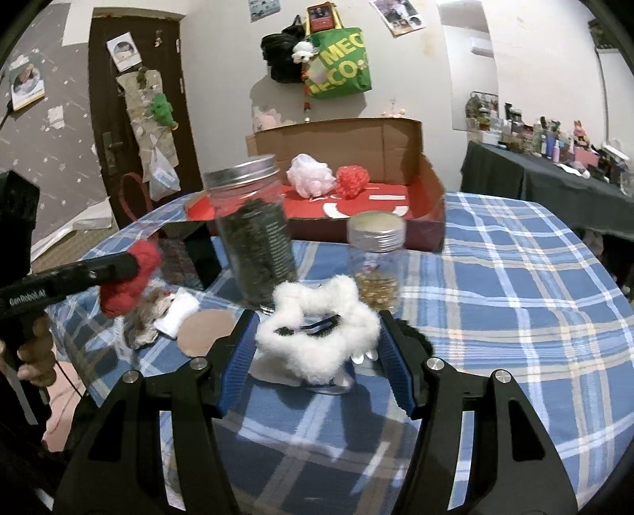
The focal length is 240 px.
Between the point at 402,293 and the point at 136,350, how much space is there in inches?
10.07

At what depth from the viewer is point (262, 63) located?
115.0 centimetres

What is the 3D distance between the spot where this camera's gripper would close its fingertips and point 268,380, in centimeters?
5.9

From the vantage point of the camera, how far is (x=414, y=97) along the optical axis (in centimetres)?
104.3

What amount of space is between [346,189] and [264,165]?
0.283 metres

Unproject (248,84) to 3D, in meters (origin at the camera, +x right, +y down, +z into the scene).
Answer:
(-0.422, -1.070, 1.248)

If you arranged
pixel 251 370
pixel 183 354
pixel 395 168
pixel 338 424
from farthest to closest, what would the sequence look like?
pixel 395 168, pixel 183 354, pixel 251 370, pixel 338 424

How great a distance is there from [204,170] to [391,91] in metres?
1.430

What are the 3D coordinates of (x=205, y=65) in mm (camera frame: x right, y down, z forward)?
(-775, -1323, 1220)

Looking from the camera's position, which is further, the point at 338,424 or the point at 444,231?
the point at 444,231

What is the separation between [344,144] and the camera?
463 mm

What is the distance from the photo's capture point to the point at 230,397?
0.229 feet

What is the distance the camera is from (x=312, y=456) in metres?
0.100

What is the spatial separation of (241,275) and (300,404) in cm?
11.0

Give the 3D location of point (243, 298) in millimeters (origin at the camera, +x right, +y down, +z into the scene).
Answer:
(-69, 45, 228)

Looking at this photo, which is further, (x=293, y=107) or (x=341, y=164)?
(x=293, y=107)

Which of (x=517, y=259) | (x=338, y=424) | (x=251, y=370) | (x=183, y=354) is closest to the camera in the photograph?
(x=338, y=424)

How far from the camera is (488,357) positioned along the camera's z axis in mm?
131

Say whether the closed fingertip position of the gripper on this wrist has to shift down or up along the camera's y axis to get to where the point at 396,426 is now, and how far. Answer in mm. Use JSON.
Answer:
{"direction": "down", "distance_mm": 64}

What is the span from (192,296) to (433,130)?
54.08 inches

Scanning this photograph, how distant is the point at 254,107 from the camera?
1.331 meters

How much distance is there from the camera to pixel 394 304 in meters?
0.183

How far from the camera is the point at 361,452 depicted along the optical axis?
0.099 meters

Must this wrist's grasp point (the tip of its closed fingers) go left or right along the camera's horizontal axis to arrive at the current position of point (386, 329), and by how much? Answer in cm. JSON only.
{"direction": "right", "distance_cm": 3.0}

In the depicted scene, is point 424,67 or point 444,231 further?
point 424,67

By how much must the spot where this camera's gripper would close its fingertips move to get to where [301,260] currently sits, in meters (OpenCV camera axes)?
(-0.016, -0.028, 0.141)

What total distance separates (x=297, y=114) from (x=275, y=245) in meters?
1.375
